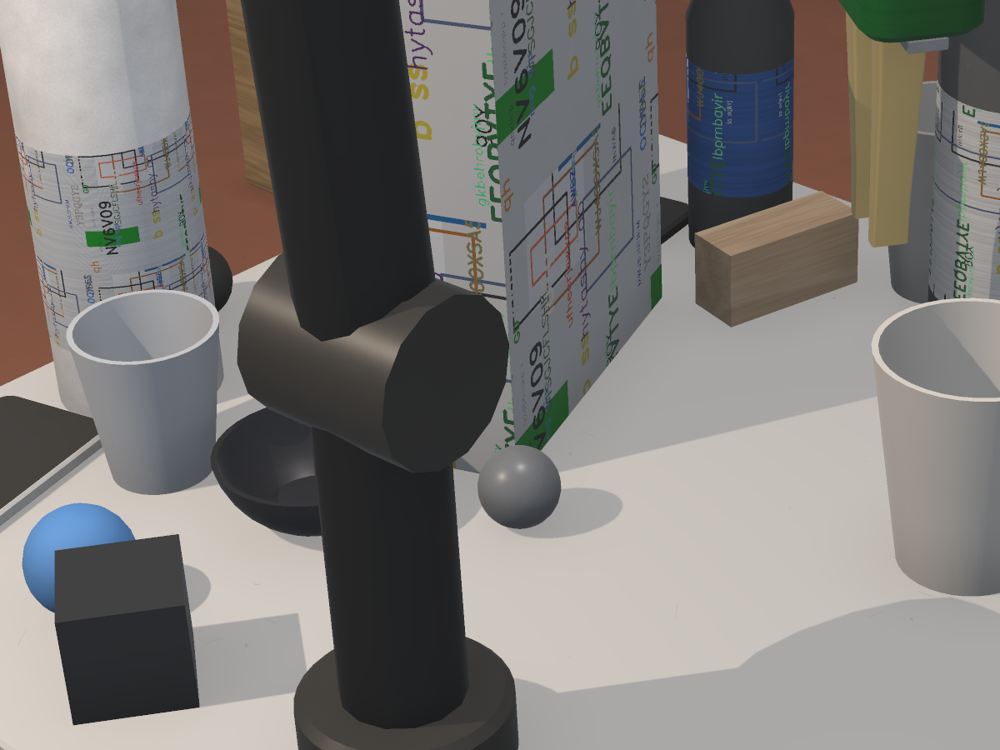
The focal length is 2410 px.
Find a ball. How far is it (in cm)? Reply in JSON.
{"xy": [519, 487], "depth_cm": 112.7}
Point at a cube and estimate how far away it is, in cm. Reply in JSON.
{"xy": [125, 629], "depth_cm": 102.0}
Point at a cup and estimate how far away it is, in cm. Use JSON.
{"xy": [152, 397], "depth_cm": 115.7}
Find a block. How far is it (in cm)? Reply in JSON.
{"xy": [776, 258], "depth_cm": 130.5}
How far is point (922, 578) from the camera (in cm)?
109.3
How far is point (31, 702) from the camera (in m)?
1.056
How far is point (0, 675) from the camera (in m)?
1.074
